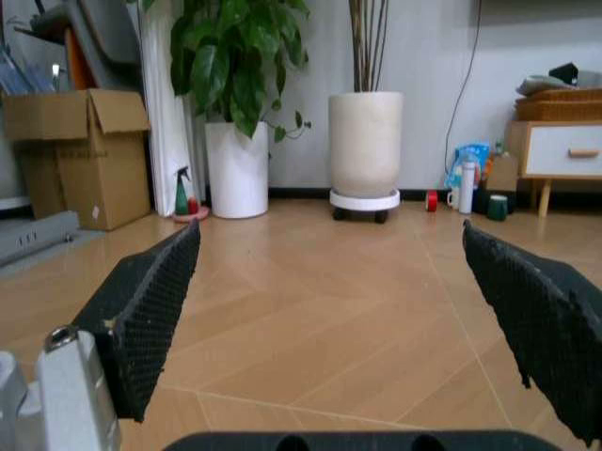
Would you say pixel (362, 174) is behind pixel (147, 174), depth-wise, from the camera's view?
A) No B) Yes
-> A
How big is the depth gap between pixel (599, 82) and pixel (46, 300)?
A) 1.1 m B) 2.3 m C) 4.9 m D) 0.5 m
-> D
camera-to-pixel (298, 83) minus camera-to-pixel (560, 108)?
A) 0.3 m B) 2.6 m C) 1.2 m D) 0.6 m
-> D
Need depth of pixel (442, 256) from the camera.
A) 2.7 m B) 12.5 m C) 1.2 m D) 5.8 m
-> C
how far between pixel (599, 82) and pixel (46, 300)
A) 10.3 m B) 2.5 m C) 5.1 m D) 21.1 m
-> B
